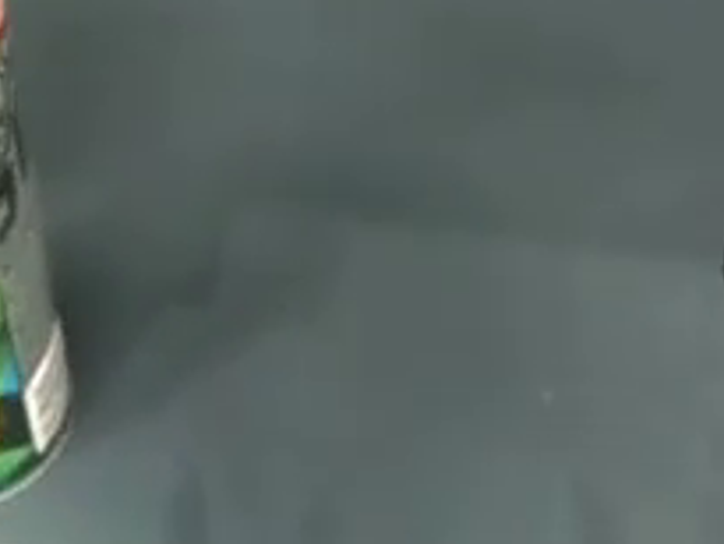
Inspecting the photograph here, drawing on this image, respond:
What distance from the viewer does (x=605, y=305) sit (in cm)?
39.1

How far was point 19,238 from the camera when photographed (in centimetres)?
24.3

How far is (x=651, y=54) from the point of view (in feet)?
1.533

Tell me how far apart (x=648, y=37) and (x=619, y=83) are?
0.097ft

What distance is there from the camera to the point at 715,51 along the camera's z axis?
47.3 centimetres

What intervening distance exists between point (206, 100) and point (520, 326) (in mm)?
138

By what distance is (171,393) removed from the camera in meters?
0.345

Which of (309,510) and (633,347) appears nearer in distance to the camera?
(309,510)

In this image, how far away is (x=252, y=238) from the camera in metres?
0.387

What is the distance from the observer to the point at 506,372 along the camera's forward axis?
36.9 cm

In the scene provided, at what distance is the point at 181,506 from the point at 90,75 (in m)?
0.177

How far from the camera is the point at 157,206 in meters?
0.389

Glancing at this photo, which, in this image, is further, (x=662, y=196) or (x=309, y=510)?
(x=662, y=196)

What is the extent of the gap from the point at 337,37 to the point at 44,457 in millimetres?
210

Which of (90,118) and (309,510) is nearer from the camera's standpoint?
(309,510)

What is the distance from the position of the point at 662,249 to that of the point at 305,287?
122mm

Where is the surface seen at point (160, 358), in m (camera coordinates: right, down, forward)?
(-0.061, 0.027, 0.352)

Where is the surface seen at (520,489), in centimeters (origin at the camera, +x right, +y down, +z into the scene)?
(4.4, 6.2, 34.3)

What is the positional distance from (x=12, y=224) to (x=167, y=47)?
8.43 inches

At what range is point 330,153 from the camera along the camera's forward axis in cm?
41.5

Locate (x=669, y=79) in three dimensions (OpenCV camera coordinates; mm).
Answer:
(113, -72, 460)
